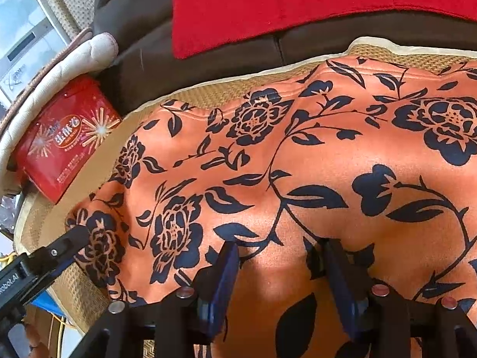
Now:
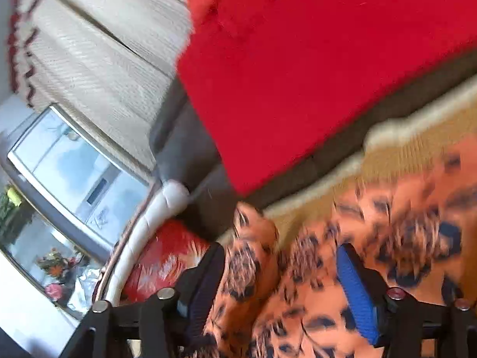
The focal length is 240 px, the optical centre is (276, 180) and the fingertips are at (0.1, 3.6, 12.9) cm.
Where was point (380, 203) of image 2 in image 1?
[386, 79]
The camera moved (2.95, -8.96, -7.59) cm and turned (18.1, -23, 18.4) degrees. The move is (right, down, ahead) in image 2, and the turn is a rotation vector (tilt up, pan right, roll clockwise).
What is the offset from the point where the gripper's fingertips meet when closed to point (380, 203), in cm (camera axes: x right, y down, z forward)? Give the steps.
Match in image 1: (386, 79)
Lens distortion: too large to triangulate
Depth by eye ≈ 22.7 cm
Right of the camera ≈ 10.6 cm
Down from the camera ≈ 2.3 cm
From the fingertips = (right, down, depth) - fingertips = (10.6, 2.3, 22.7) - (0.1, 3.6, 12.9) = (10.5, -1.3, 9.8) cm
Is that point where the fingertips would close? no
